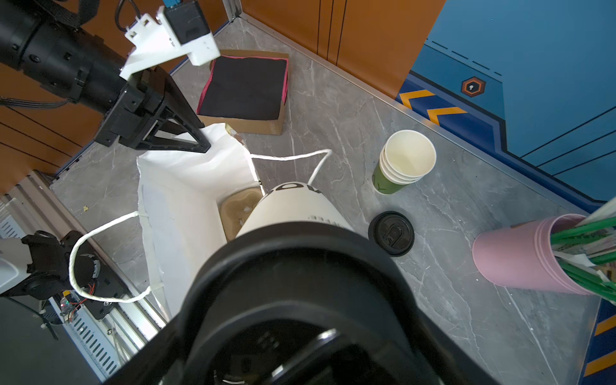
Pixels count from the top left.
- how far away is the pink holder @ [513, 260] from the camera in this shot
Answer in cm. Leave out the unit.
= 37.4
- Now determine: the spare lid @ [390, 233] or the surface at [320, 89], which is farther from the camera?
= surface at [320, 89]
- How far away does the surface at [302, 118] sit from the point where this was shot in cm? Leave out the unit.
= 58.3
